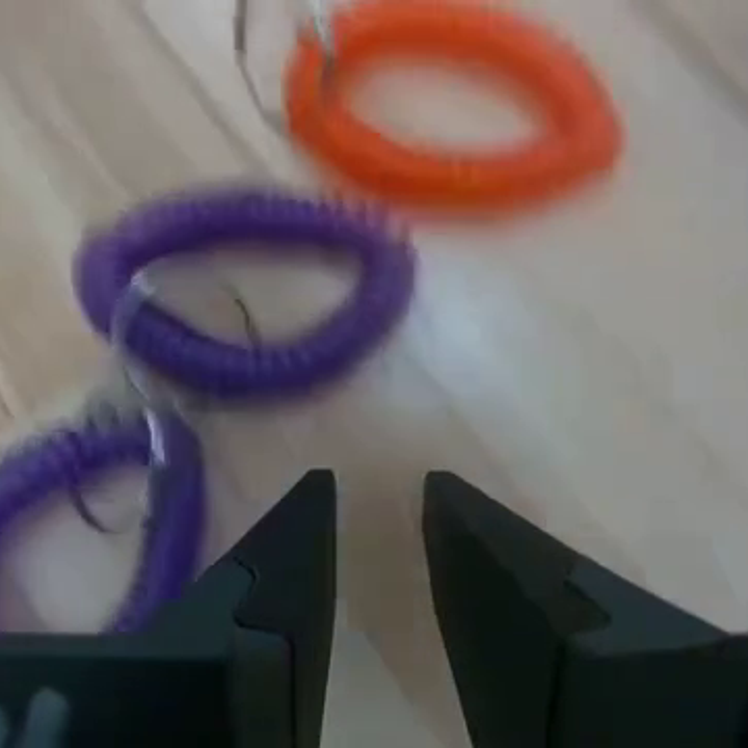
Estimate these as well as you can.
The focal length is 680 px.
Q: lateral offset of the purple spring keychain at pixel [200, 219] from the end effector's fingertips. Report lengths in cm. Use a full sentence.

The horizontal offset in the image from the tool tip to the purple spring keychain at pixel [200, 219] is 3.1 cm to the left.

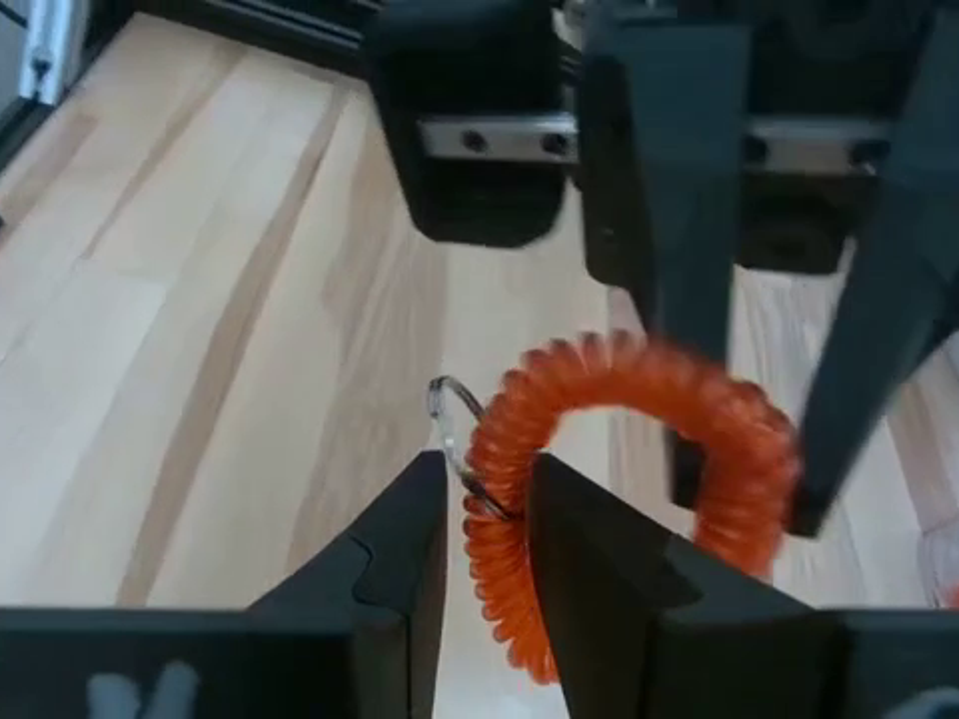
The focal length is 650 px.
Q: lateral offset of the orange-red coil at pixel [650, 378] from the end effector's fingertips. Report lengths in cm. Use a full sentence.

The horizontal offset in the image from the tool tip to the orange-red coil at pixel [650, 378] is 2.1 cm to the right.

